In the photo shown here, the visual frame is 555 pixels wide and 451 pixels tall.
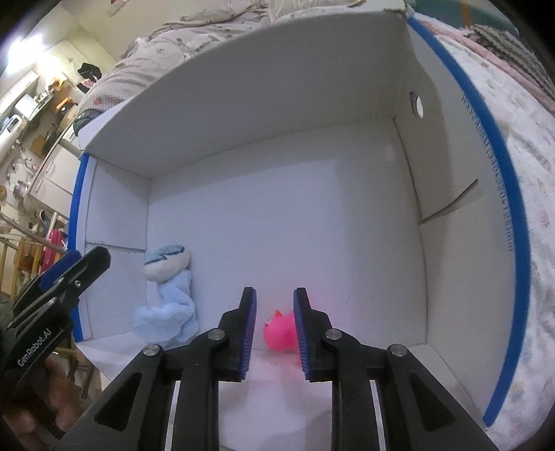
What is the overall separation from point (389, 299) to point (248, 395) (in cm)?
12.9

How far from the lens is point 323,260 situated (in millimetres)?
176

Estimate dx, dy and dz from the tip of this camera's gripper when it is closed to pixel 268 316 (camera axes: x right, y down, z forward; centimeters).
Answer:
(-0.8, 3.2, 5.5)

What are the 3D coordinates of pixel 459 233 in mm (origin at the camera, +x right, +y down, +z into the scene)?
(107, -4, 90)

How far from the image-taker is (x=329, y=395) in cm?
10.8

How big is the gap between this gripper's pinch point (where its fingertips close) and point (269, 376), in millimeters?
68

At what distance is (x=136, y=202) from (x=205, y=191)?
11.4 cm

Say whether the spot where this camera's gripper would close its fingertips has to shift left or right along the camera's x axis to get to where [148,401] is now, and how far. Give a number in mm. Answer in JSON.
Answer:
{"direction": "left", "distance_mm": 39}

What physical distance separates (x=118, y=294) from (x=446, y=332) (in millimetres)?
329

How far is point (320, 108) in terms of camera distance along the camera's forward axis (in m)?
0.162

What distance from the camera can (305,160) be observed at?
191 mm

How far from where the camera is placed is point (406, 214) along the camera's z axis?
0.155 metres

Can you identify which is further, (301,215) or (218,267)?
(218,267)

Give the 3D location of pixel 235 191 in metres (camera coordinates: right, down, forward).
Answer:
(-0.043, -0.051, 0.214)

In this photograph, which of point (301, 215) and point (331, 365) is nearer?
point (331, 365)

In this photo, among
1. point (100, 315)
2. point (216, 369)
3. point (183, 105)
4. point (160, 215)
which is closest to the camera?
point (216, 369)

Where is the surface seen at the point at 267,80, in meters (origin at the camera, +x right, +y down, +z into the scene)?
(-0.006, -0.122, 0.130)

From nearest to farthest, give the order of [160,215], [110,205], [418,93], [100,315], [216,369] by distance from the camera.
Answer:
[216,369], [418,93], [100,315], [110,205], [160,215]

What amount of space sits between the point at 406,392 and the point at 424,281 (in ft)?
0.428

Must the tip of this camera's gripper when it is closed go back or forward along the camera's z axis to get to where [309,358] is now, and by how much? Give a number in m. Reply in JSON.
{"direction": "back", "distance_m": 0.059}

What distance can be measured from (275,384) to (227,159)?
222mm

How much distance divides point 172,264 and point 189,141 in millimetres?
131

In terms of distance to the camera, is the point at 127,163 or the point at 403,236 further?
the point at 127,163

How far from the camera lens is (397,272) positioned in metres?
0.154

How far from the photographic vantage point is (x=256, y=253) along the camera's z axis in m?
0.197

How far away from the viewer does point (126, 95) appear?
0.355m

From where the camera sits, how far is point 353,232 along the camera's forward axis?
170mm
